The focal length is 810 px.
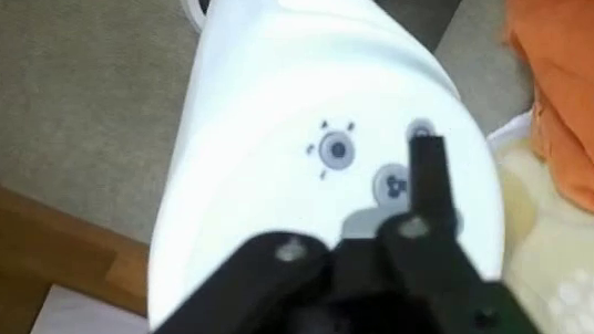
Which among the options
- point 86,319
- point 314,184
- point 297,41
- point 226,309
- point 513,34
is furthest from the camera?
point 86,319

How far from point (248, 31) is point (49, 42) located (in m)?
0.903

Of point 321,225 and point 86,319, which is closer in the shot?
point 321,225

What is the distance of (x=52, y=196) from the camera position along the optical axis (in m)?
1.301

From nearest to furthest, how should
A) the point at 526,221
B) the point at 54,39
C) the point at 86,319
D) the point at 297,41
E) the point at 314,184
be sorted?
1. the point at 314,184
2. the point at 297,41
3. the point at 526,221
4. the point at 54,39
5. the point at 86,319

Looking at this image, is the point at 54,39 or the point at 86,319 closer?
the point at 54,39

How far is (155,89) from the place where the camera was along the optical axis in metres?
1.256

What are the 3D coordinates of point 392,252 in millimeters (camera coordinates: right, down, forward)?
(14, 13, 121)

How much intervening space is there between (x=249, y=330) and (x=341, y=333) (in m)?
0.019

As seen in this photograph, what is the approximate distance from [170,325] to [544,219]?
60.7cm

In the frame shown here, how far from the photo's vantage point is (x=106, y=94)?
1.253 m

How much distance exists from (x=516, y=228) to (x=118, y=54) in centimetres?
74.4

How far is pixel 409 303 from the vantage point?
107mm

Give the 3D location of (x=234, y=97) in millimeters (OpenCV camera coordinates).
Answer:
(-21, -24, 287)

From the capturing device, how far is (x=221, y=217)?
0.261 meters

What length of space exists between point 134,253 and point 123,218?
6.3 centimetres

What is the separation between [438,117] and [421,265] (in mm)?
171

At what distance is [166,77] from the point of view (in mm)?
1252

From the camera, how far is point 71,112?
125.7cm

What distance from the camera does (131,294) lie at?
1.372 m

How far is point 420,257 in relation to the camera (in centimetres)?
11.8

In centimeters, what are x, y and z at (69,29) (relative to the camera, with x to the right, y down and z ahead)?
(-32.8, -20.2, 121.2)

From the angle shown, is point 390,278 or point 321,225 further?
point 321,225
